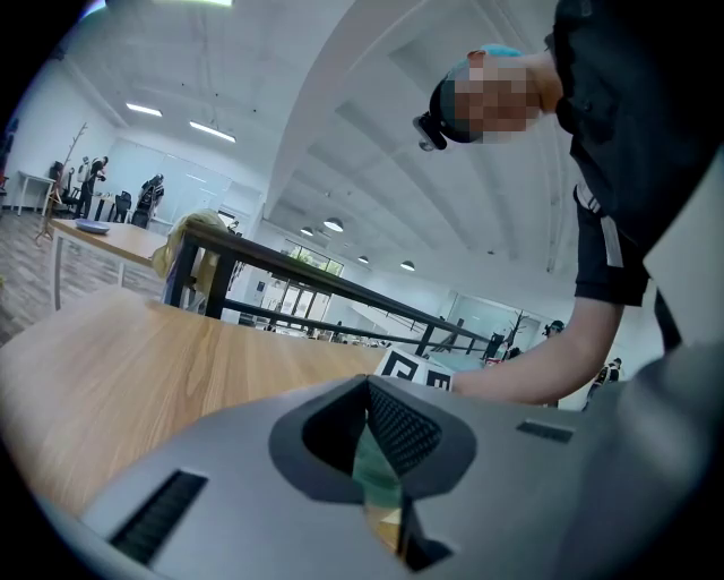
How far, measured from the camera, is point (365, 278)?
690.3 cm

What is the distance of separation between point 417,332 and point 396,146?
5.316 meters

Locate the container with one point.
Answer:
(373, 475)

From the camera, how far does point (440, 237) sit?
464.4cm

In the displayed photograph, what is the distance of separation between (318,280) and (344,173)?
3849 mm

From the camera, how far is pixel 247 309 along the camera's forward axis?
567 millimetres

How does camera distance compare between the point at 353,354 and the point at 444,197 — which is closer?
the point at 353,354

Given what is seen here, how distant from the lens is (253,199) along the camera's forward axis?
375.1 cm

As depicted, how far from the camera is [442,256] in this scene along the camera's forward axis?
5291mm

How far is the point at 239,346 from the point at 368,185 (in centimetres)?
418.4

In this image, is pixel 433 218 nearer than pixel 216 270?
No

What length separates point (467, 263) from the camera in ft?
15.418

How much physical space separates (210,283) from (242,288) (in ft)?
10.207

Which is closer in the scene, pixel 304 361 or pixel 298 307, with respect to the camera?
pixel 304 361

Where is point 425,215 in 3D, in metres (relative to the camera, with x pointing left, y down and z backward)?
(-1.621, -1.911, -3.959)

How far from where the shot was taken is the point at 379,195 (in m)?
3.839

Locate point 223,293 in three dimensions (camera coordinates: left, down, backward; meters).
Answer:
(0.463, 0.009, -0.479)

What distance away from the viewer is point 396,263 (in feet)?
20.589
